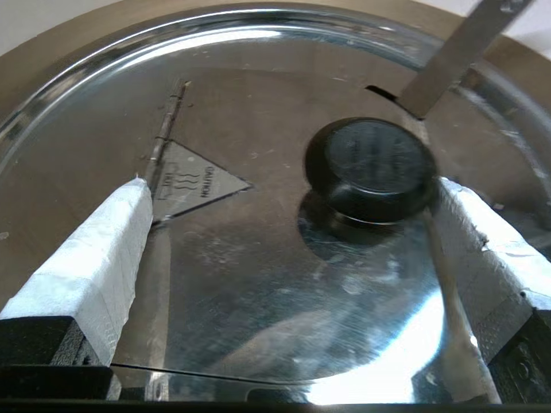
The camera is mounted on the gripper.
> What is the distance between the spot at pixel (327, 25) and the stainless lid @ (245, 275), measured point to point?
A. 0.144 m B. 0.203 m C. 0.102 m
A. 0.144 m
> What is the distance between the spot at pixel (346, 160) and the spot at pixel (156, 316), measured point to point?
A. 0.077 m B. 0.041 m
A. 0.077 m
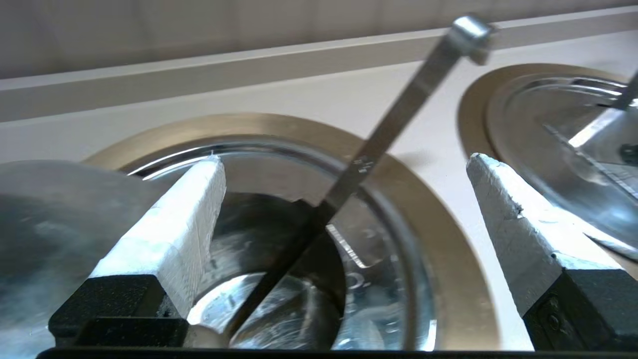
> What is the distance between the countertop well @ (448, 279) and the spot at pixel (318, 178), measured point to point?
A. 0.409 m B. 0.058 m C. 0.112 m D. 0.214 m
C. 0.112 m
> What is the distance between the spot at pixel (137, 105) and the spot at pixel (393, 52), measured point to point?
A. 0.259 m B. 0.401 m C. 0.622 m D. 0.963 m
A. 0.259 m
